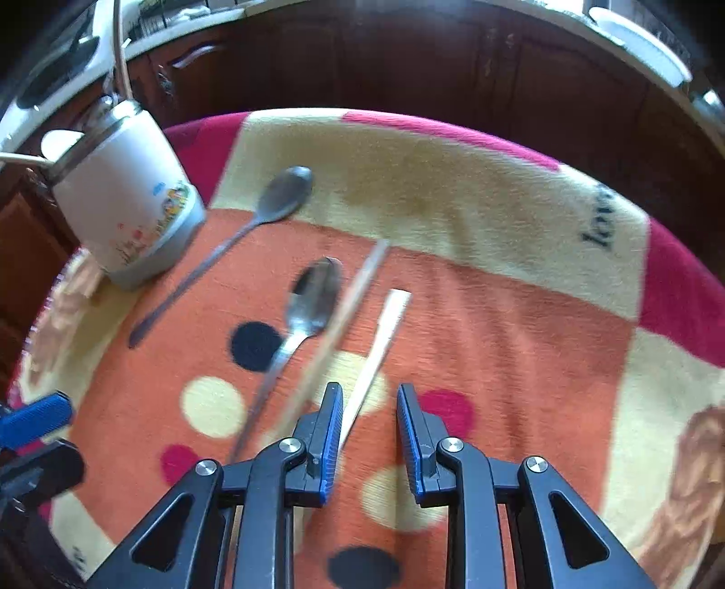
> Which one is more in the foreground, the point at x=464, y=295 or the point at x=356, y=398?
the point at x=356, y=398
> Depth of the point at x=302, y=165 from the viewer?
18.2 centimetres
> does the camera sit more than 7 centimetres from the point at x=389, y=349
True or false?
true
